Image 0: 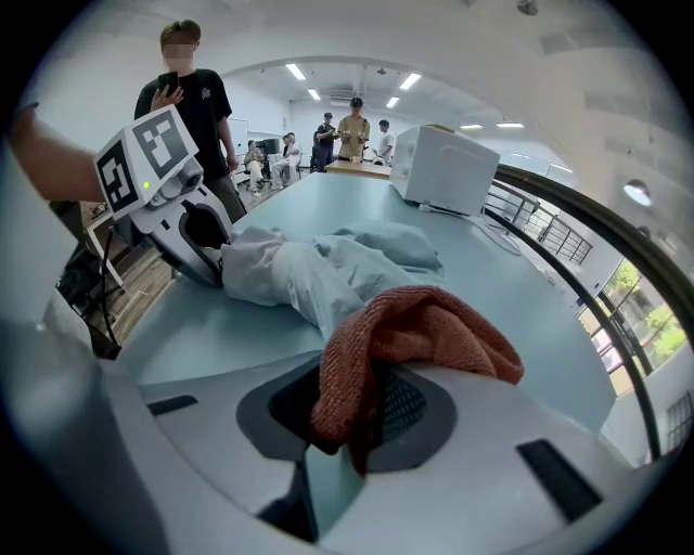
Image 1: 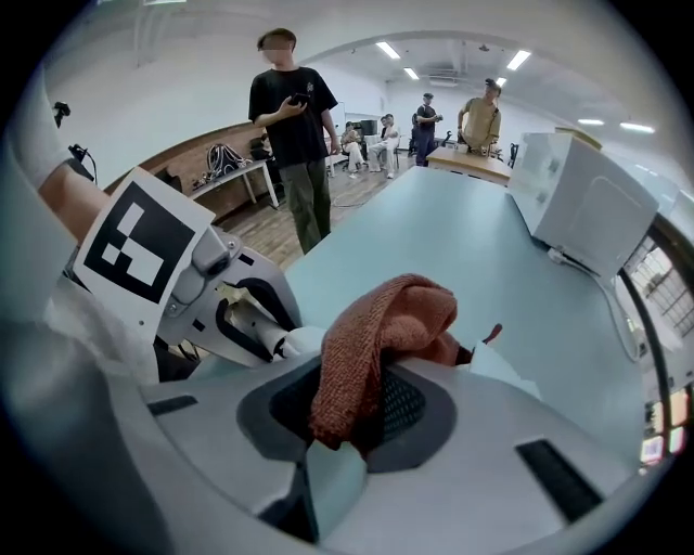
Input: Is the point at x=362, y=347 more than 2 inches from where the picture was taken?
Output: yes
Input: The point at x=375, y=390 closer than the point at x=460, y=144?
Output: yes
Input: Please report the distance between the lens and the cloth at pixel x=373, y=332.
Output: about 3.2 inches
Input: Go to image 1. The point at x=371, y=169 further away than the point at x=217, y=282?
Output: yes
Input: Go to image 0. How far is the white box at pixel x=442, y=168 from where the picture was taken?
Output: about 16.5 inches
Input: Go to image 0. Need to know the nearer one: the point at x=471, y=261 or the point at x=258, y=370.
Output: the point at x=258, y=370
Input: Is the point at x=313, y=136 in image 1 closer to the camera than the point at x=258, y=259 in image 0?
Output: no
